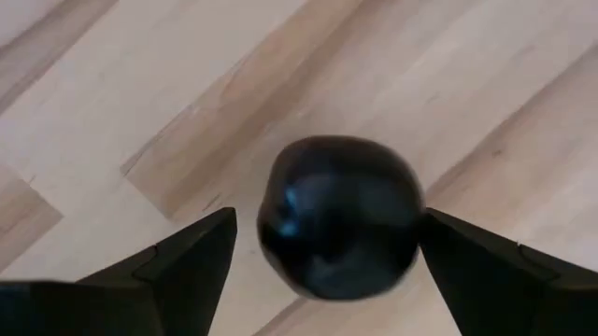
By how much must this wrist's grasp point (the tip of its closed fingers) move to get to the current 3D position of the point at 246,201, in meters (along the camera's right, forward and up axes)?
(-0.032, 0.012, 0.007)

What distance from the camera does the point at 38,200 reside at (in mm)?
114

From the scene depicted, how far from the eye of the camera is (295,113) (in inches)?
4.60

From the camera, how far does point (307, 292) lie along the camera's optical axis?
0.091m

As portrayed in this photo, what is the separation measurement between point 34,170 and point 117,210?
0.106ft

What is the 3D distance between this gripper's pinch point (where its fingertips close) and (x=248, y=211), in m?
0.034

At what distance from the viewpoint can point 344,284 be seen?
3.45 inches

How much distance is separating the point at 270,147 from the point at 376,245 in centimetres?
5.6

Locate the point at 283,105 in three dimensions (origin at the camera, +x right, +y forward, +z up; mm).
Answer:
(-7, 116, 25)

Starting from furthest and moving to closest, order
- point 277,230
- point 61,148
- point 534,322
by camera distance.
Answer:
point 61,148 → point 277,230 → point 534,322

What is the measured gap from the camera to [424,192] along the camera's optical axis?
0.129m

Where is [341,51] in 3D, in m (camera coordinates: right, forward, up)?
(0.015, 0.114, 0.045)

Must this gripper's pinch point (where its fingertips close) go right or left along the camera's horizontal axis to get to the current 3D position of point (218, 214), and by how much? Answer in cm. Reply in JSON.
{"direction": "left", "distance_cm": 3.7}

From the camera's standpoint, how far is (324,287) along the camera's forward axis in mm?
88

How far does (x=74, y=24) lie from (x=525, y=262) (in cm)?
15.1

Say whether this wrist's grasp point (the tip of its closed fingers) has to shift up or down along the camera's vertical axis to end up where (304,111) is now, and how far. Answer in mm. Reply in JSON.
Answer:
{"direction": "up", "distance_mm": 42}

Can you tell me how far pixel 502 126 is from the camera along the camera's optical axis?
126mm

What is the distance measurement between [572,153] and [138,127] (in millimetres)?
181

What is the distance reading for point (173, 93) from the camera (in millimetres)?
111

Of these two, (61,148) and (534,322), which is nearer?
(534,322)

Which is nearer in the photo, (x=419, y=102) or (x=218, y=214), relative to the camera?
(x=218, y=214)

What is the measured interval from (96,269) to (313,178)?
10.0 centimetres

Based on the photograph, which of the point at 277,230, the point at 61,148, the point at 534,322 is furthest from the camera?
the point at 61,148

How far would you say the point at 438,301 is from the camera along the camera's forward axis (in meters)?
0.140

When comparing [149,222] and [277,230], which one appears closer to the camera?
[277,230]

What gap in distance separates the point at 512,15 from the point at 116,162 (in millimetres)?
164

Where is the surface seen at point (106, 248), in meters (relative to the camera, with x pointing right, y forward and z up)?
(-0.078, 0.120, -0.031)
